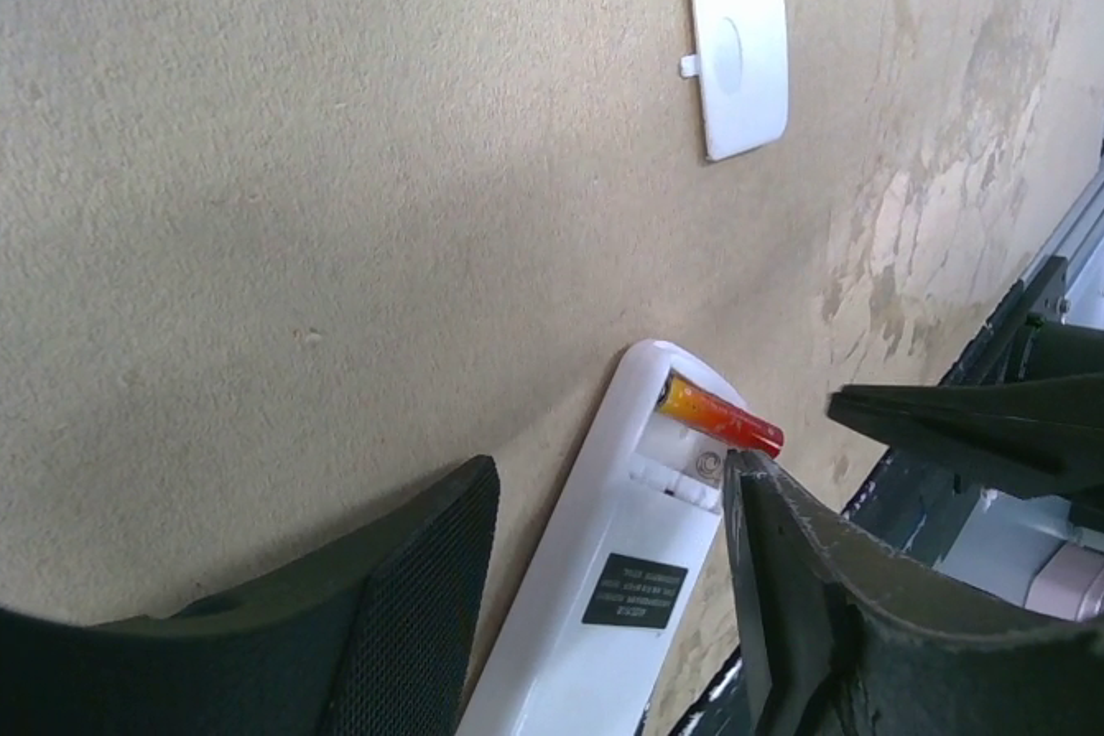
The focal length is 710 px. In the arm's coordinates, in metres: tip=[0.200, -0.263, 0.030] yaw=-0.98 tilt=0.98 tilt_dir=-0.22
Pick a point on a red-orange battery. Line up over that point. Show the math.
Red-orange battery: pixel (688, 402)
Spot straight below the gripper: (544, 434)
Offset right in the image ≈ 0.033 m
Offset up in the image ≈ 0.004 m
Image right, in the arm's axes = (cos(yaw), sin(yaw)) = (cos(-0.98), sin(-0.98)) = (0.557, -0.830)
Image up, in the arm's axes = (-sin(yaw), cos(yaw)) = (0.830, 0.557)
Move = offset right × image right + offset up × image up = 0.033 × (0.557, -0.830) + 0.004 × (0.830, 0.557) = (0.022, -0.025) m
Goal = tip + move = (0.200, -0.263) + (0.022, -0.025) = (0.222, -0.288) m
Distance to move = √(0.022² + (-0.025)²) = 0.033 m
Lined up before the move (within 0.02 m)? 0.033 ≥ 0.02, so no
